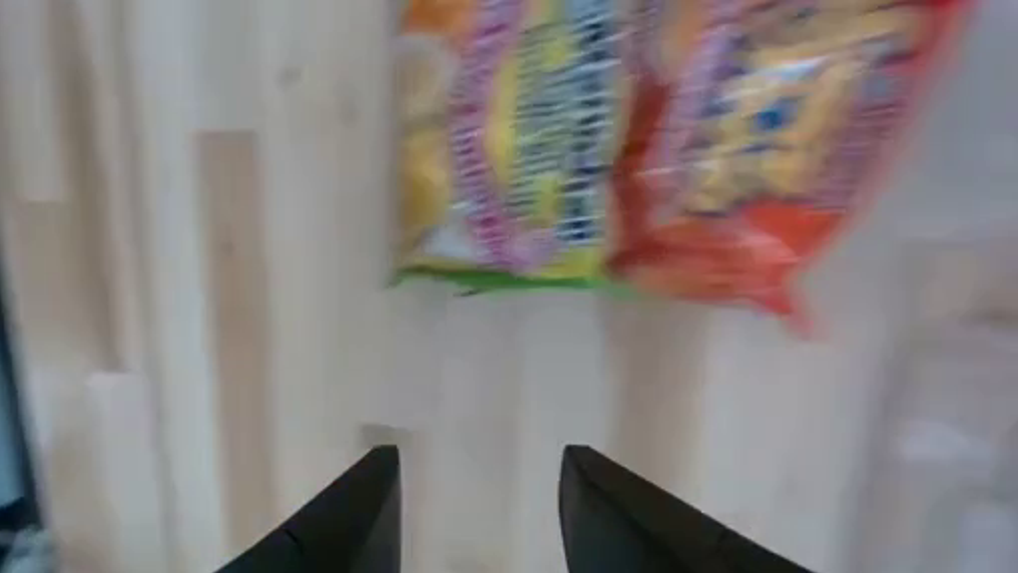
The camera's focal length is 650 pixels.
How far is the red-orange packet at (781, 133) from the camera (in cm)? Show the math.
Actual span ≈ 8.8 cm
Edge pixels: (648, 76), (878, 175)
Span in the image = √((878 − 648)² + (175 − 76)²) = 250 px
Depth = focal length × actual span ÷ span in the image = 650 × 8.8 ÷ 250 = 22.9 cm
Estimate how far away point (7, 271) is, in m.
0.39
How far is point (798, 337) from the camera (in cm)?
28.4
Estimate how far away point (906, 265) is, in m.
0.27
